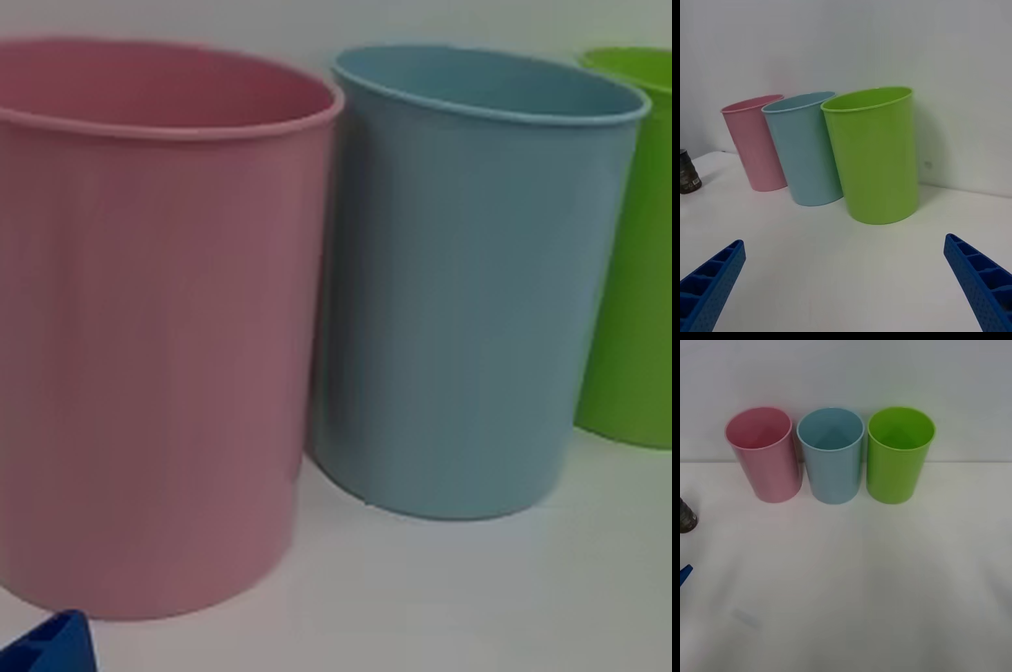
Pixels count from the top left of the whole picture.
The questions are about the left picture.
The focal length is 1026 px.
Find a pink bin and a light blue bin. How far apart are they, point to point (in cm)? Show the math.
Pink bin: pixel (123, 314), depth ≈ 39.2 cm
Light blue bin: pixel (472, 272), depth ≈ 49.7 cm
Offset in the image plane ≈ 13.4 cm
Depth offset = 49.7 − 39.2 = 10.5 cm
Distance = √(offset in the image plane² + depth offset²) = √(13.4² + 10.5²) = 17.0 cm
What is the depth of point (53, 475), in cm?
42.3
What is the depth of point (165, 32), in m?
0.51
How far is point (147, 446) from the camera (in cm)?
42.0
